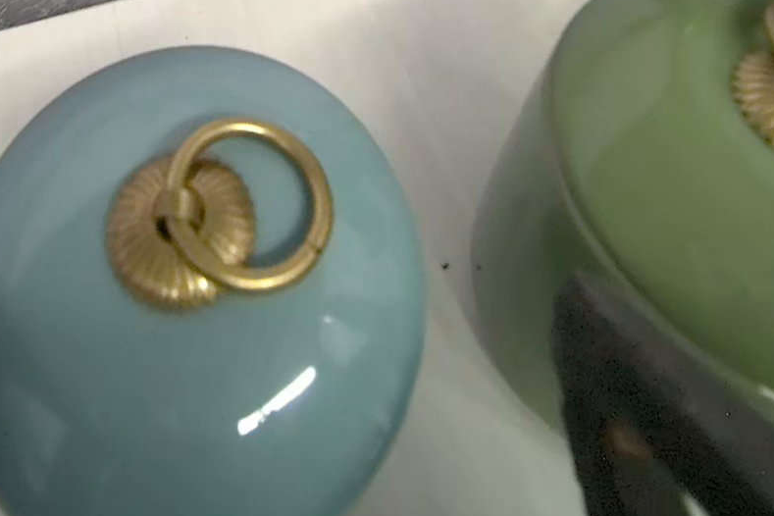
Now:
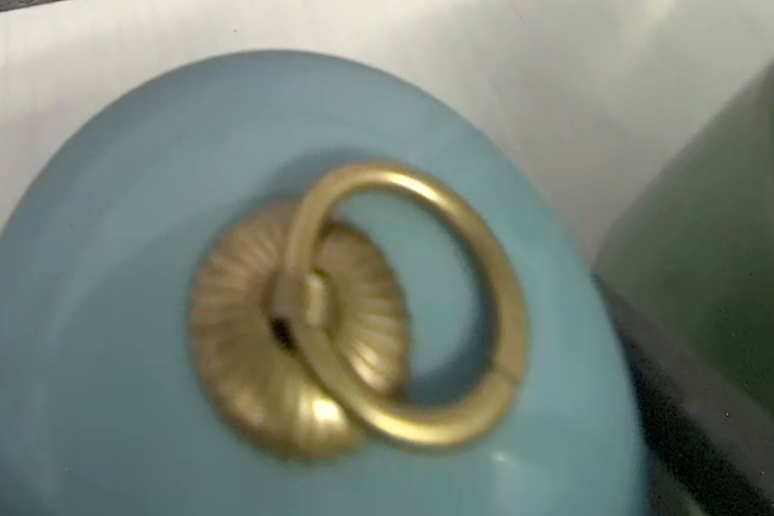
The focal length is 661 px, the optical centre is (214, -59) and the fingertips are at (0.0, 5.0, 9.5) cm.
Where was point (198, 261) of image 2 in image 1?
[114, 193]
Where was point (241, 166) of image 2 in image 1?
[145, 129]
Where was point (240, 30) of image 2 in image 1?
[190, 37]
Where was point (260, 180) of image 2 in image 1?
[157, 136]
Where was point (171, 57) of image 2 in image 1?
[115, 58]
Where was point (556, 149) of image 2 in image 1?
[457, 121]
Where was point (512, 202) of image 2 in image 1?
[342, 140]
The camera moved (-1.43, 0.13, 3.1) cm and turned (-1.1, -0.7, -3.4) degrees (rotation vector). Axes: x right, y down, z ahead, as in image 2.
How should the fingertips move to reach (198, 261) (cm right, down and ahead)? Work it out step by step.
Match in image 1: (114, 193)
Lens distortion: small
Corrected for the turn = (114, 193) rotated by (1.1, 0.7, 3.4) degrees = (109, 172)
Parallax in x = 109 - 198 = -89 px
Pixels from centre = 109 - 214 = -105 px
Depth = (focal length * move right - pixels from centre * move ahead) / parallax = (661 * (-1.43) - (-105) * 3.1) / (-89) = (-945.23 - (-325.5)) / (-89) = -619.73 / (-89) = 7.0 cm
Right of the camera ≈ -0.2 cm
Down from the camera ≈ 3.2 cm
Offset = (right, down, depth) - fingertips = (-0.2, 3.2, 7.0) - (0.0, 5.0, 9.5) = (-0.2, -1.8, -2.5) cm
Between the fingers? no
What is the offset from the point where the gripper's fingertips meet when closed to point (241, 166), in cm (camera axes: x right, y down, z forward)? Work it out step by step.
Match in image 1: (145, 129)
Lens distortion: small
Corrected for the turn = (145, 129) rotated by (1.1, 0.7, 3.4) degrees = (143, 111)
Parallax in x = 143 - 241 = -98 px
Pixels from centre = 143 - 214 = -71 px
Depth = (focal length * move right - pixels from centre * move ahead) / parallax = (661 * (-1.43) - (-71) * 3.1) / (-98) = (-945.23 - (-220.1)) / (-98) = -725.13 / (-98) = 7.4 cm
Right of the camera = (x - centre x) * depth / focal length = (241 - 214) * 7.4 / 661 = 0.3 cm
Down from the camera = (y - centre y) * depth / focal length = (166 - (-59)) * 7.4 / 661 = 2.5 cm
Offset = (right, down, depth) - fingertips = (0.3, 2.5, 7.4) - (0.0, 5.0, 9.5) = (0.3, -2.5, -2.1) cm
Between the fingers? no
